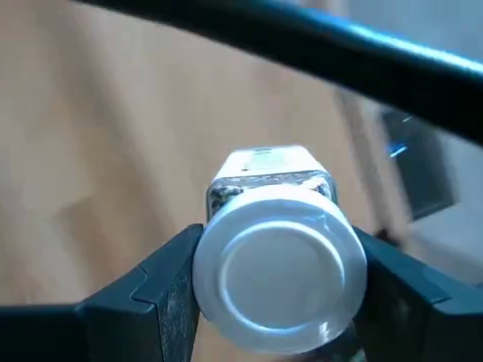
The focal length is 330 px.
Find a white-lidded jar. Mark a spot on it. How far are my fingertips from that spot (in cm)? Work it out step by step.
Where the fingertips would meet: at (270, 238), depth ≈ 10.9 cm
White-lidded jar: at (278, 263), depth ≈ 8.1 cm
Ahead = object depth - fingertip depth = 8.1 - 10.9 = -2.8 cm
Right of the fingertips ≈ -0.1 cm
Down from the fingertips ≈ 0.2 cm
Total distance = √(ahead² + right² + down²) = √((-2.8)² + (-0.1)² + 0.2²) = 2.8 cm
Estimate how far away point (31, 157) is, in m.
0.342
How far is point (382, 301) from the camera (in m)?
0.075
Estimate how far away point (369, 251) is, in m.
0.083
